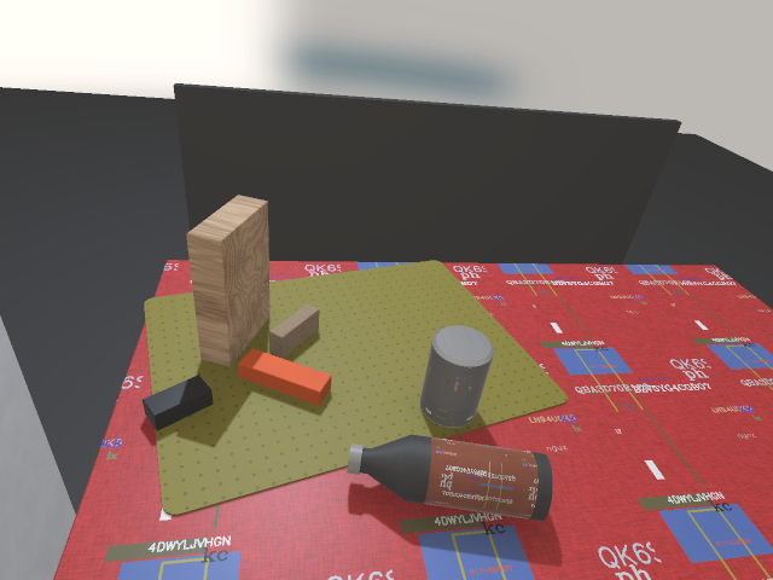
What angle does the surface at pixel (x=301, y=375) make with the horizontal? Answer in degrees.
about 0 deg

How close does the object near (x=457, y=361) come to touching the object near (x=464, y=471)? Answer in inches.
about 2 inches

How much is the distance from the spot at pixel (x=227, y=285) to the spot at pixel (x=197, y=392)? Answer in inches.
about 5 inches

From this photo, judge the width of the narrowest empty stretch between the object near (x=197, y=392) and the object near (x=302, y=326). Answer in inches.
about 4 inches

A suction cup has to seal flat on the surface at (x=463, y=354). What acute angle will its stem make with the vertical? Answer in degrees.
about 1 deg

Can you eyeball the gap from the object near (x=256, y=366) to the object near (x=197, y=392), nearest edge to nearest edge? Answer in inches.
about 2 inches

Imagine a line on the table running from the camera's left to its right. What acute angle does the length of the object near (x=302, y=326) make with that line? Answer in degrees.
about 60 deg

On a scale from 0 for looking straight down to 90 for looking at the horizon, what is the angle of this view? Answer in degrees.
about 57 deg

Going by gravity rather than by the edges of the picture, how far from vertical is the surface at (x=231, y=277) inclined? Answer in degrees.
about 0 deg

